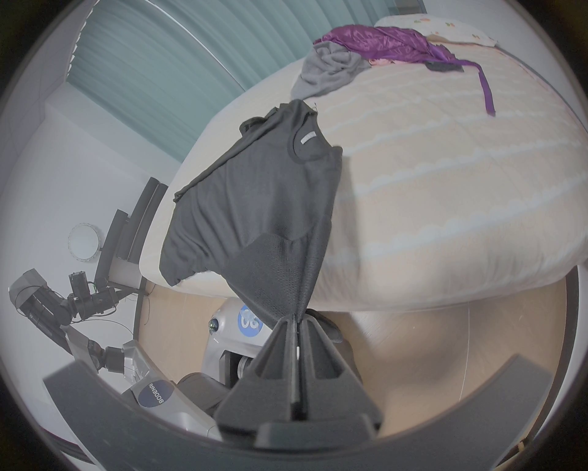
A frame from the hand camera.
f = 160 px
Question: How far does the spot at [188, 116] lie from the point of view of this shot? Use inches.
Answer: 56.1 in

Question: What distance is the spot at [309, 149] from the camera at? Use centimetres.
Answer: 25.1 cm

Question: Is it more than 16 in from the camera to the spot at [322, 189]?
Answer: No

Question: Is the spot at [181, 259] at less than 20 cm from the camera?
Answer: No

